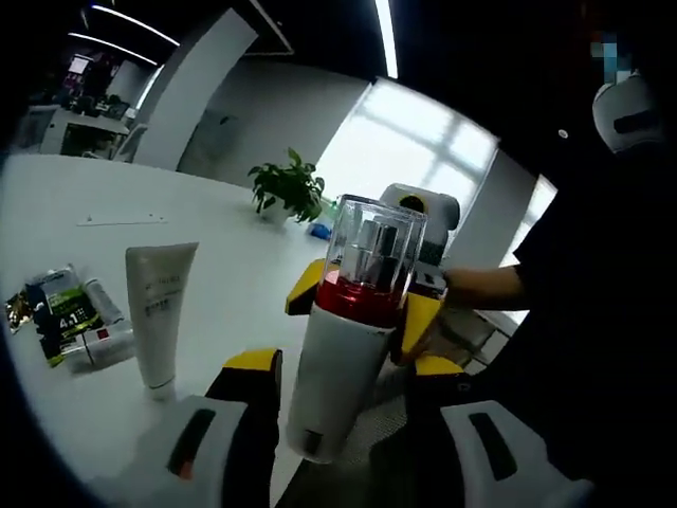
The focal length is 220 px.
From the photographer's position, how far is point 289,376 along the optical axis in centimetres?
30.2

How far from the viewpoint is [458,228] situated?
7.389 ft

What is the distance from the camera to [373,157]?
241.9 centimetres

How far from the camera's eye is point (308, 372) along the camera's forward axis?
0.095 metres

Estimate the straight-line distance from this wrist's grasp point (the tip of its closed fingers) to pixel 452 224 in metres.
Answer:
0.159

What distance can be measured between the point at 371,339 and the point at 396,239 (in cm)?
4.2

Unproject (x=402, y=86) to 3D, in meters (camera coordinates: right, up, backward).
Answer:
(0.773, 2.161, -2.220)

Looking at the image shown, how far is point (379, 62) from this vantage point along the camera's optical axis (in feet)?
7.011

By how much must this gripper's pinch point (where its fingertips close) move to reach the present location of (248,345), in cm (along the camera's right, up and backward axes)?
(-14.8, -9.5, -18.8)

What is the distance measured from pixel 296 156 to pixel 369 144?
1685 millimetres

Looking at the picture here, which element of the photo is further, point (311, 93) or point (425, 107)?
point (311, 93)

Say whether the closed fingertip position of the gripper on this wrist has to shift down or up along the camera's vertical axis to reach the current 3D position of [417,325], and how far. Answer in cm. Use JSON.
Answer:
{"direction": "up", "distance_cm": 1.8}

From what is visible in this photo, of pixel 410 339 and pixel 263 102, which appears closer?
pixel 410 339

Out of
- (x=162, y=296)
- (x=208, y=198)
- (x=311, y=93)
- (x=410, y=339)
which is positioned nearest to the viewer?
(x=410, y=339)

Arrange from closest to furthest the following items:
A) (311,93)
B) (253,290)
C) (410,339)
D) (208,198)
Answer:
1. (410,339)
2. (253,290)
3. (208,198)
4. (311,93)

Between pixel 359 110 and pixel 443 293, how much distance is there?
9.500ft

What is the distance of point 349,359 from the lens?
88 millimetres

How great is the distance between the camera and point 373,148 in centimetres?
240.9

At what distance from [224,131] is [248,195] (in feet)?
7.508

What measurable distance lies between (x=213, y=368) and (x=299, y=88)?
330.8cm

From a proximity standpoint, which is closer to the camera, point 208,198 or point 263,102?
point 208,198

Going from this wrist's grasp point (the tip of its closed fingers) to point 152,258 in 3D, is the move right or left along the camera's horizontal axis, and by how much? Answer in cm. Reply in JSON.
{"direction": "left", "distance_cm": 11.5}

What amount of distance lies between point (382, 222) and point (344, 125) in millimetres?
2803

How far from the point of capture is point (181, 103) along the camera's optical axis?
67.24 inches

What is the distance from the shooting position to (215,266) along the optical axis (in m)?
0.454

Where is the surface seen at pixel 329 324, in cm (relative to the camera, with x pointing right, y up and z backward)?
(-0.5, -2.9, -9.0)

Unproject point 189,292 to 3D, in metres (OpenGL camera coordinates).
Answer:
(-0.273, -0.069, -0.329)
